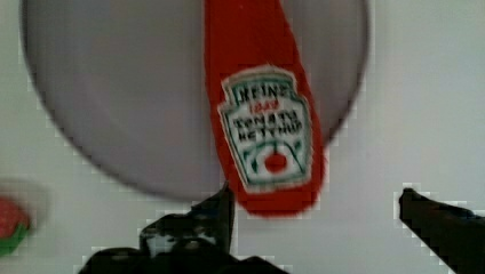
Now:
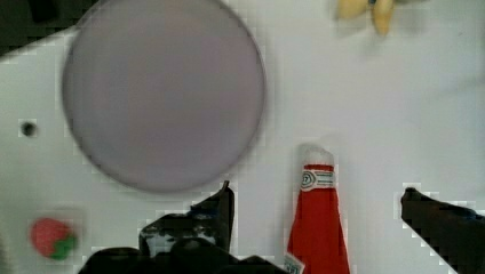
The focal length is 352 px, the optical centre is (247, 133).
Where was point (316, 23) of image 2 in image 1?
out of view
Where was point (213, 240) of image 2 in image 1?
on the gripper
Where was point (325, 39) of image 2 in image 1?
out of view
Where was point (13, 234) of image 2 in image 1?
out of view
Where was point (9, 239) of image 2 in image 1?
out of view
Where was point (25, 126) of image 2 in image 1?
out of view
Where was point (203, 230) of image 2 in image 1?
on the gripper
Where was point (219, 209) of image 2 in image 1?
on the gripper
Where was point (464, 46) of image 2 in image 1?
out of view
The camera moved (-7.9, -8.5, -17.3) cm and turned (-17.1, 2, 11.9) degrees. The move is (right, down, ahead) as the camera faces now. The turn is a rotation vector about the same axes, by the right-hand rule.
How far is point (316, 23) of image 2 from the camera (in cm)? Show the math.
Same point in image 1: out of view, so can't triangulate
Estimated depth ≈ 39.3 cm
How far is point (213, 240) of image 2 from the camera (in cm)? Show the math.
Same point in image 1: it moves with the camera, so can't triangulate
Estimated depth ≈ 10.9 cm
